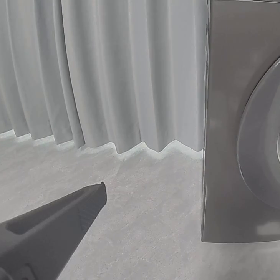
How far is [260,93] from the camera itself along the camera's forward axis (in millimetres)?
295

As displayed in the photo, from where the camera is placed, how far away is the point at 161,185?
0.91m

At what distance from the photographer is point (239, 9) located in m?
0.24

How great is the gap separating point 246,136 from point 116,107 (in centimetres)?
72.9

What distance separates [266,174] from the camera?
0.40 meters

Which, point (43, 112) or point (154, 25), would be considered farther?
point (43, 112)

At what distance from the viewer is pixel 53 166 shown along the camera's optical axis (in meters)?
1.09

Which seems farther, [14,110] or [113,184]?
[14,110]

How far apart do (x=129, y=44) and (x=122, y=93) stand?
0.24 metres

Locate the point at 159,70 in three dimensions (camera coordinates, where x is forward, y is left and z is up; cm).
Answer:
(85.8, -8.0, 30.8)

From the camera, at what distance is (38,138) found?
1270 millimetres

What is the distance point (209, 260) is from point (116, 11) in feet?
3.30

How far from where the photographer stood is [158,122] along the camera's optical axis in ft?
3.26

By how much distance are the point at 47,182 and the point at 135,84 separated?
0.64 m

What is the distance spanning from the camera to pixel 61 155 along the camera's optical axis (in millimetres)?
1167

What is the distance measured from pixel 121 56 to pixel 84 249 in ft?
2.57

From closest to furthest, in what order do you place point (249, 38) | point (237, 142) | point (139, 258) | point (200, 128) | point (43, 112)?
point (249, 38), point (237, 142), point (139, 258), point (200, 128), point (43, 112)

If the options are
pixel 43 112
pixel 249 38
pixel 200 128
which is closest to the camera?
pixel 249 38

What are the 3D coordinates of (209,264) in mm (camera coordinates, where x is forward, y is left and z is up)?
(582, -190, -406)

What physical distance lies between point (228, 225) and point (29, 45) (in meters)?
1.19

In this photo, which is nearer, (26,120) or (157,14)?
(157,14)

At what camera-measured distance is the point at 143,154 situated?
1.10m

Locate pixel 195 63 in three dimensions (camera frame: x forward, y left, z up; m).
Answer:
(0.776, -0.226, 0.319)
